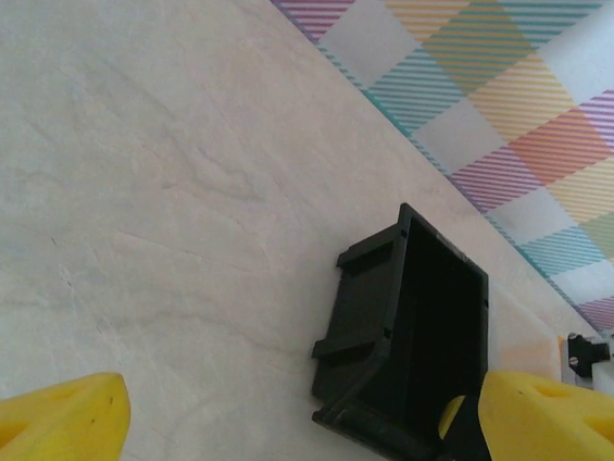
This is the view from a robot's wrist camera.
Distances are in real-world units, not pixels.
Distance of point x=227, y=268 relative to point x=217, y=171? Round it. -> It's about 3 inches.
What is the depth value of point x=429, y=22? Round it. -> About 19 inches.
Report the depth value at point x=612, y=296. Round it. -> Depth: 27 inches.
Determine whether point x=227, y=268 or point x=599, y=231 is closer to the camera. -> Point x=227, y=268, it seems.
